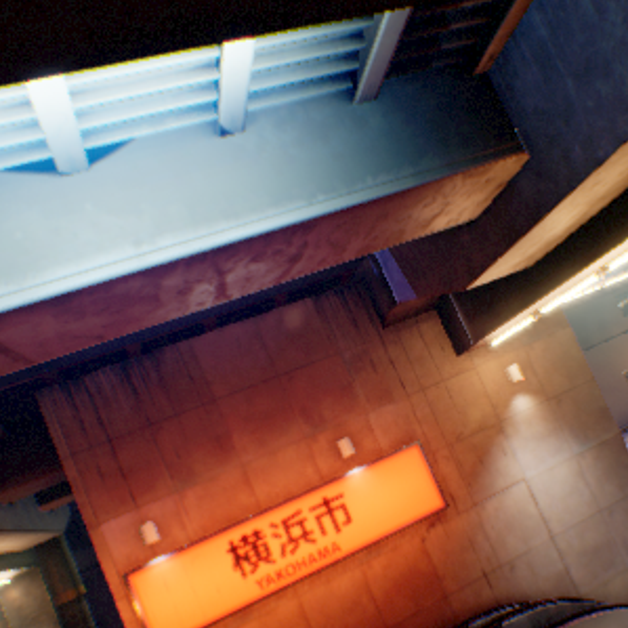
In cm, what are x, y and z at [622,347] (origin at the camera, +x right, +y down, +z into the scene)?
(2204, 239, 4531)

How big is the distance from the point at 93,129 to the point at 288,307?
28.2ft

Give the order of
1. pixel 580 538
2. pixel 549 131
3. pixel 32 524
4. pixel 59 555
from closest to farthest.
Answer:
pixel 549 131 → pixel 580 538 → pixel 32 524 → pixel 59 555

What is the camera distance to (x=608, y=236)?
9.91m

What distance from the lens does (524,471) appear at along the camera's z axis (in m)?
15.5

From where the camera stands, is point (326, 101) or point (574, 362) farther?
point (574, 362)

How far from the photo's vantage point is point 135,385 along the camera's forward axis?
14760 mm

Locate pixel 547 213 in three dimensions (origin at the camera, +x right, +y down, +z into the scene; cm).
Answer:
(316, -134, 884)

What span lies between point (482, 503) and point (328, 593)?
4092 millimetres

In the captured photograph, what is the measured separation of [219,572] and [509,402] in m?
7.77

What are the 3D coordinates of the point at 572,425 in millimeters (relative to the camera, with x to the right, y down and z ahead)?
(6534, 2803, 16030)

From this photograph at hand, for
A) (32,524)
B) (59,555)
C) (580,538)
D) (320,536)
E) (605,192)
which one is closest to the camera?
(605,192)

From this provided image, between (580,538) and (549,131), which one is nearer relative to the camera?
(549,131)

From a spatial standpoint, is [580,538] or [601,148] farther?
[580,538]

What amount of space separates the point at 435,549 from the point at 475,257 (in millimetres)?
7235

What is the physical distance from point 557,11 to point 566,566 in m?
12.3

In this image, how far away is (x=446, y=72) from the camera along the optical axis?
9.06 metres

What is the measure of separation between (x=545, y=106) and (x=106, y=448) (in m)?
10.7

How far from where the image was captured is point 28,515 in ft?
65.2

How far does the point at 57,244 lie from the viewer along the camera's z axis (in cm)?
752

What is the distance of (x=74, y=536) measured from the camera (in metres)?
36.8

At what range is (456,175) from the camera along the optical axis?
28.3 feet

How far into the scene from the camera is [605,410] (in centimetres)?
1631
